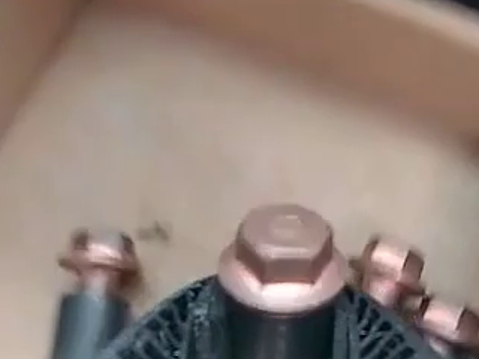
Input: teleop here, will the copper bolt at x=99, y=256 fit between the pads at 47 mm open? Write 1 for yes and 0 for no.
Output: 1
Input: Distance, the cardboard box at x=133, y=62 to the copper bolt at x=99, y=256? Use a full sentence.
Output: distance from the cardboard box at x=133, y=62 to the copper bolt at x=99, y=256 is roughly 65 mm
